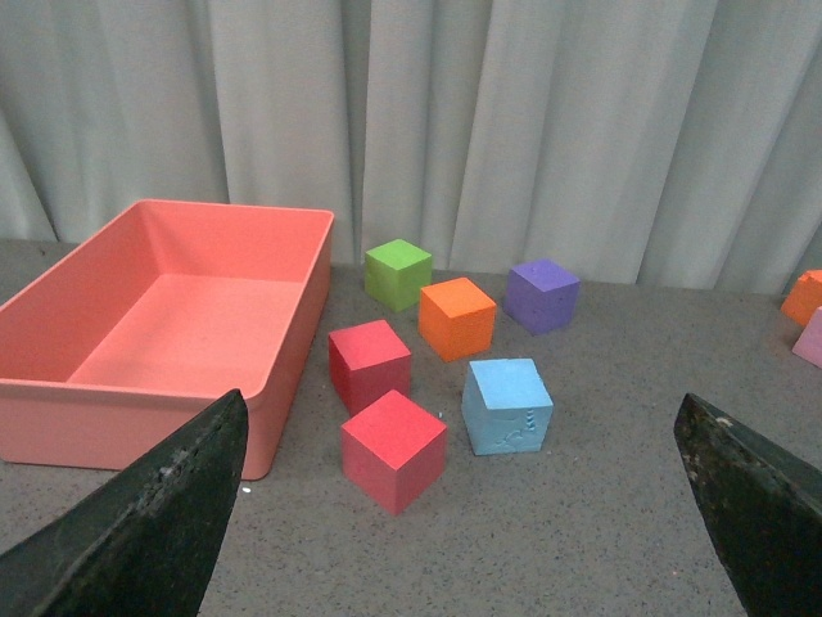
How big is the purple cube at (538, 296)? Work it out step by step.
True span ≈ 8.0 cm
Edge pixels: (507, 291), (574, 302)
Apparent span = √((574 - 507)² + (302 - 291)²) = 68 px
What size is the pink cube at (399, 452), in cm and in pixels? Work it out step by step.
True span ≈ 8.3 cm
Edge pixels: (355, 416), (433, 481)
Apparent span = √((433 - 355)² + (481 - 416)²) = 102 px
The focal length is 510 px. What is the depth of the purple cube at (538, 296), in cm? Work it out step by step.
Distance = focal length × true span / apparent span = 510 × 8.0 / 68 = 60.0 cm
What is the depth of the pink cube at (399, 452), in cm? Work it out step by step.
Distance = focal length × true span / apparent span = 510 × 8.3 / 102 = 41.5 cm
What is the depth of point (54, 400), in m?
0.36
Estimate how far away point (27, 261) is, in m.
0.69
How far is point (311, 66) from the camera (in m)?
0.59
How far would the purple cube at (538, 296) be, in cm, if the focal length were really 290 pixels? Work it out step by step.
Distance = focal length × true span / apparent span = 290 × 8.0 / 68 = 34.1 cm
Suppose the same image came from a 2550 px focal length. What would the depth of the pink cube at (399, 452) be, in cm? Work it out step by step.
Distance = focal length × true span / apparent span = 2550 × 8.3 / 102 = 207.5 cm
